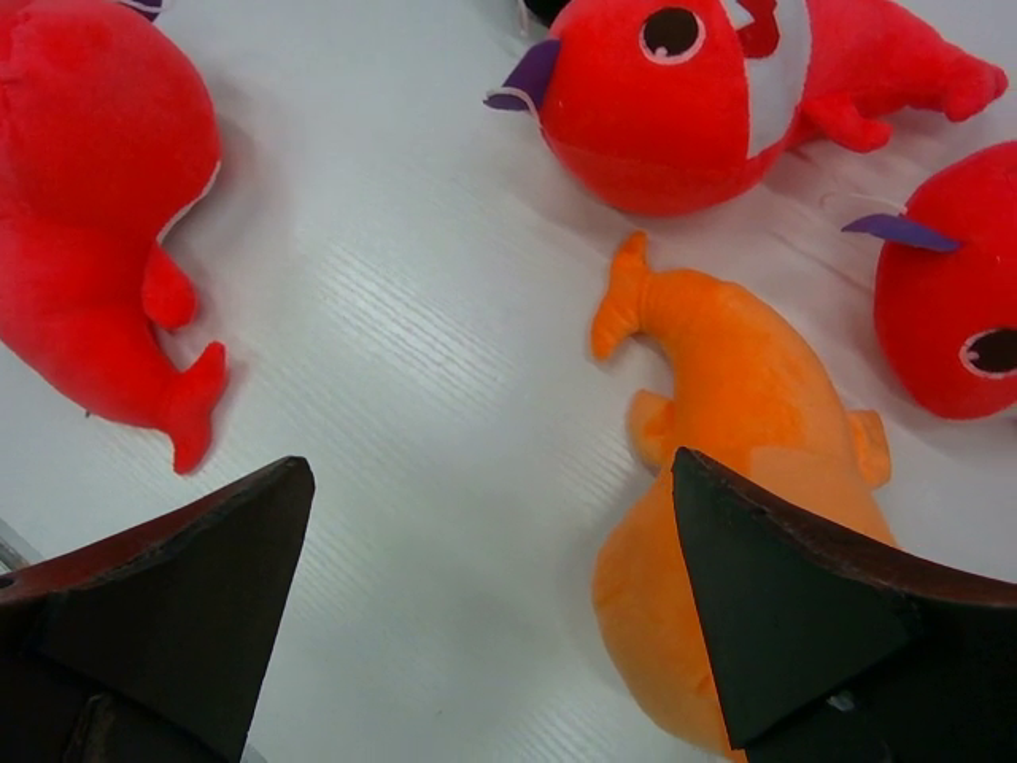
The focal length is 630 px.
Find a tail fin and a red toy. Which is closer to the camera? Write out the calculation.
Tail fin: pixel (620, 317), depth ~ 30.4 cm
Red toy: pixel (947, 263), depth ~ 23.6 cm
Compare the depths: 23.6 < 30.4
Closer: red toy
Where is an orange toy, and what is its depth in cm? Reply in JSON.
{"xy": [757, 404], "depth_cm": 24.5}
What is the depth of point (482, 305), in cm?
32.6
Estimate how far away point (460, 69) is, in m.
0.353
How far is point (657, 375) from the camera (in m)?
0.315
